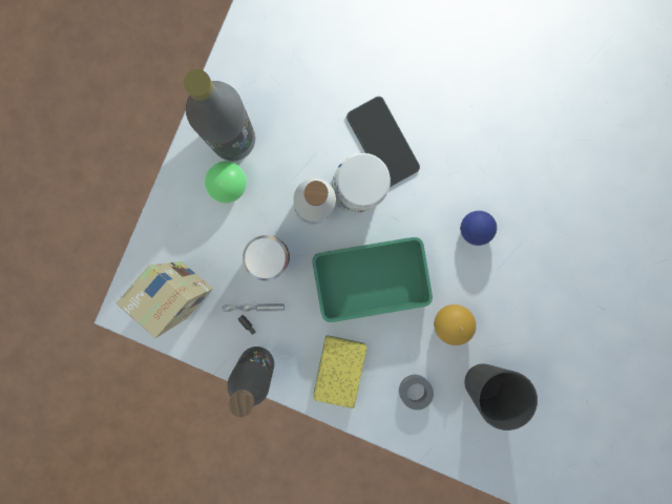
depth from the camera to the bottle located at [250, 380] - 71 cm
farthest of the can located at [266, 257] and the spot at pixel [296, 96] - the spot at pixel [296, 96]
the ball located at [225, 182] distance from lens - 81 cm
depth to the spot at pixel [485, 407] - 87 cm
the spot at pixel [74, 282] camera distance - 178 cm
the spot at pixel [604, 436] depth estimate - 92 cm
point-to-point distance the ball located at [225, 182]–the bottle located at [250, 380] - 30 cm
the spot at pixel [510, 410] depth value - 85 cm
